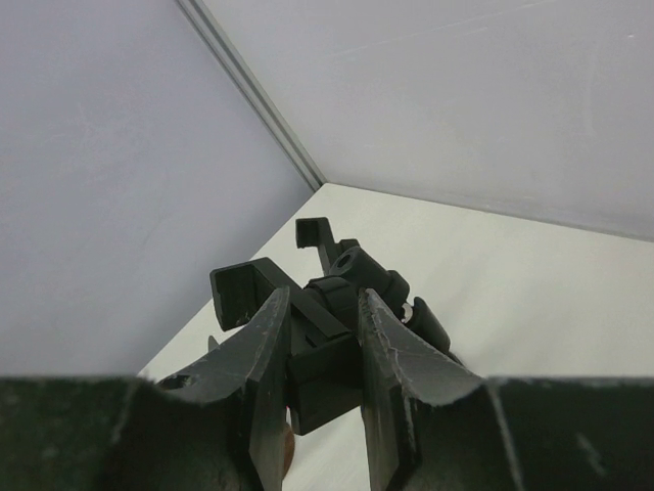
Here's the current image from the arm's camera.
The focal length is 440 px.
Can you tell how far the point at (72, 347) is from the camera, in inches? About 29.0 inches.
Tell me which of the point at (167, 253) and the point at (24, 58) sits nearer to the lens. The point at (24, 58).
Say how far the point at (167, 253) is from the point at (290, 446). [inches] About 17.7 inches.
Tell me the distance between the camera and the point at (290, 446). [inches] About 18.5 inches.
How far from the camera would you say the point at (122, 216) is, in inches? About 28.9 inches.
